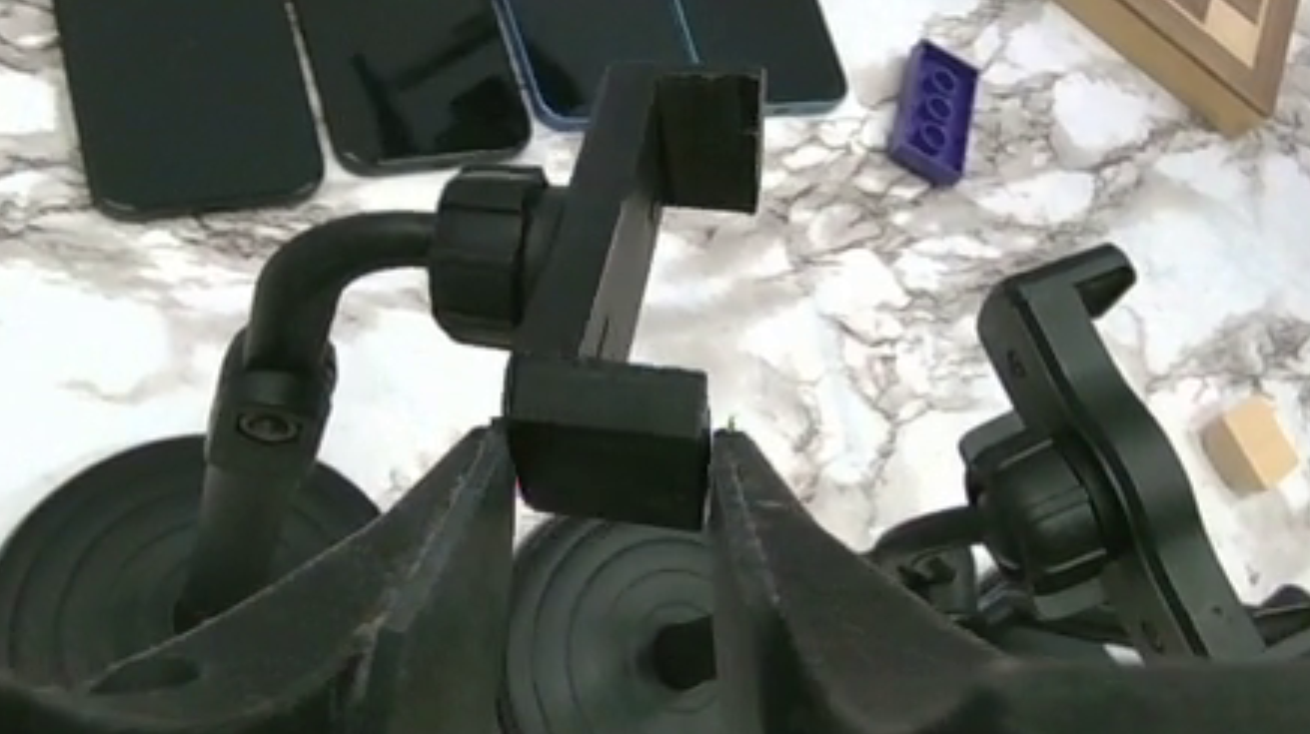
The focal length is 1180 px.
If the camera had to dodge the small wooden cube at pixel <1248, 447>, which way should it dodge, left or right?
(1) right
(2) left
2
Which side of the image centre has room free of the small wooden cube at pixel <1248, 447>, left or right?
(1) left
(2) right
1
